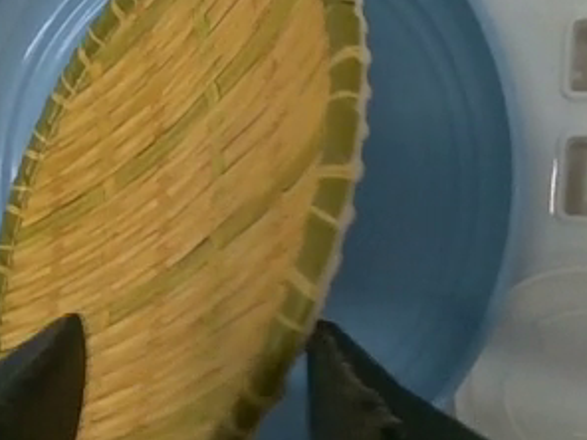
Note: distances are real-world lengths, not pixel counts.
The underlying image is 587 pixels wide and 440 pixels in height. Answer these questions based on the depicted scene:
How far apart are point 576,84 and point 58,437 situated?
16.2cm

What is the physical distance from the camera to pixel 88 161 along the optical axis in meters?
0.251

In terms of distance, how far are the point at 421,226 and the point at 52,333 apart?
12.0 cm

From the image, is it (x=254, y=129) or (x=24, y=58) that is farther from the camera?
(x=24, y=58)

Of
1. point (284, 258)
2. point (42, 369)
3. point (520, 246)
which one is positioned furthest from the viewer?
point (520, 246)

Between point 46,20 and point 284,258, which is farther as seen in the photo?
point 46,20

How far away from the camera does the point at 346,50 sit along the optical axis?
6.36 inches

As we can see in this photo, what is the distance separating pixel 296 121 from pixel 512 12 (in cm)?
8.0

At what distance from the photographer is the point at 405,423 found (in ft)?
0.313

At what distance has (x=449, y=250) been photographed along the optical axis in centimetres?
21.5

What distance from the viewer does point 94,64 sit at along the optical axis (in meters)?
0.251

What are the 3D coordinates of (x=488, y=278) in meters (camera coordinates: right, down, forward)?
(0.051, 0.016, 0.209)

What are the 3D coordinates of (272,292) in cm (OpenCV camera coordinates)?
(-0.5, 1.5, 16.1)

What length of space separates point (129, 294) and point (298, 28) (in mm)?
91

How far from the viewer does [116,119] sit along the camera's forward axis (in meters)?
0.246

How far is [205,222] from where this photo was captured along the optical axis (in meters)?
0.208

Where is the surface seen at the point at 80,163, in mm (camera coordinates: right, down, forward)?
(-70, -19, 252)

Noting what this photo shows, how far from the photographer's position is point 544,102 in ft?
0.710

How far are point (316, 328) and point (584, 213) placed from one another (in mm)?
104

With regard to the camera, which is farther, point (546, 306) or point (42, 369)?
point (546, 306)

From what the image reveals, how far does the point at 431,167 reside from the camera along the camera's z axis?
8.48 inches

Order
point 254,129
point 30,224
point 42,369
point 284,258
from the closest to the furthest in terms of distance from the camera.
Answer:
1. point 42,369
2. point 284,258
3. point 254,129
4. point 30,224

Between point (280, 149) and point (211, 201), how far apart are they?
3.2 cm
